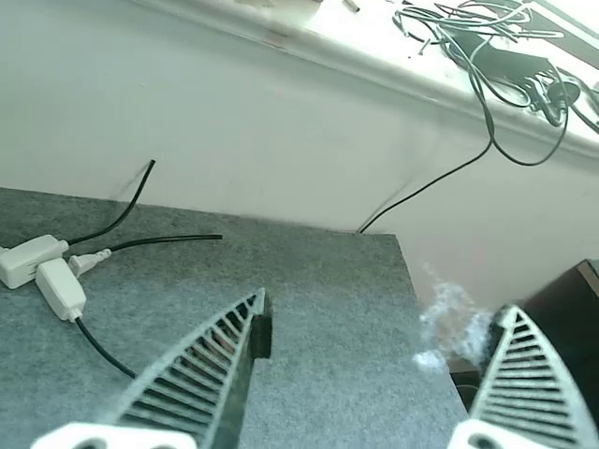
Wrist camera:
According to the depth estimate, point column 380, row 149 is 49.3 cm from the camera.
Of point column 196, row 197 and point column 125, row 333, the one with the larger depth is point column 196, row 197.
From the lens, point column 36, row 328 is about 35.8 cm away.
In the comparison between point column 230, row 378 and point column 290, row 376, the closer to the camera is point column 230, row 378.
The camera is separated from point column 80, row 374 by 35.0 cm.
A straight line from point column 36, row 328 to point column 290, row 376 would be 23.2 cm long.
